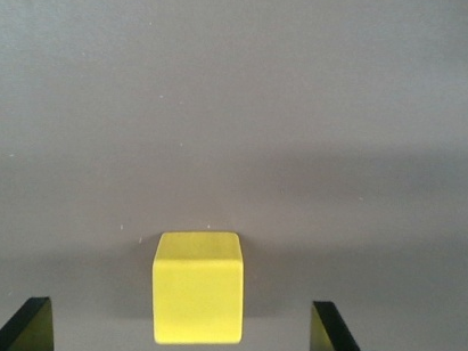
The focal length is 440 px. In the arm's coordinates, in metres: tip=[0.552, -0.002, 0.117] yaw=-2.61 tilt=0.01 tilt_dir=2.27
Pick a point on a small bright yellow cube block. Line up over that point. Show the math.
Small bright yellow cube block: at (197, 288)
Going straight down, the gripper lands at: (195, 220)
Error right in the picture: about 0.002 m
Error up in the picture: about -0.024 m
Picture right, in the arm's axes = (cos(yaw), sin(yaw)) = (cos(-2.61), sin(-2.61)) = (-0.862, -0.507)
Picture up, in the arm's axes = (-sin(yaw), cos(yaw)) = (0.507, -0.862)
Move = error right * picture right + error up * picture up = 0.002 * (-0.862, -0.507) + (-0.024) * (0.507, -0.862) = (-0.014, 0.020) m
New position = tip + move = (0.552, -0.002) + (-0.014, 0.020) = (0.538, 0.018) m
Length of the move = sqrt((-0.014)^2 + 0.020^2) = 0.024 m
Lined up before the move (within 0.02 m)? 0.024 >= 0.02, so no
